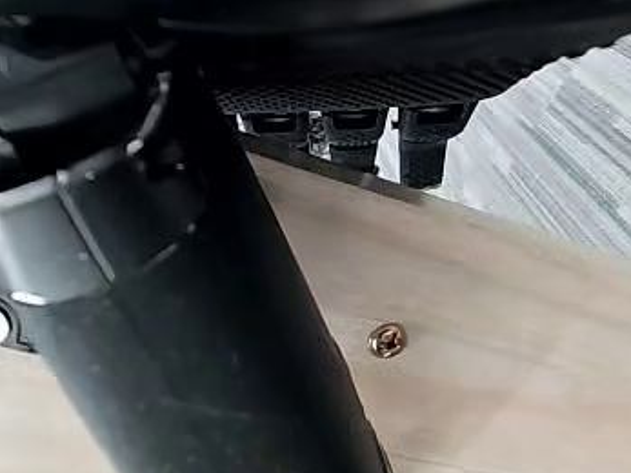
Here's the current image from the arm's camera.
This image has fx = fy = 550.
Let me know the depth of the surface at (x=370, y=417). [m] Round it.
about 0.12 m
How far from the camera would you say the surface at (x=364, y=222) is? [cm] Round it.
about 10 cm
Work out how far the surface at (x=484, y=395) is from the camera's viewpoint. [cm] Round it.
about 12 cm
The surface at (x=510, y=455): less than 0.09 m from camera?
no
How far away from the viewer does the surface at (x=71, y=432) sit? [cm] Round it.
about 10 cm
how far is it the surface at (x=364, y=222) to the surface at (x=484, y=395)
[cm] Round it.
about 5 cm
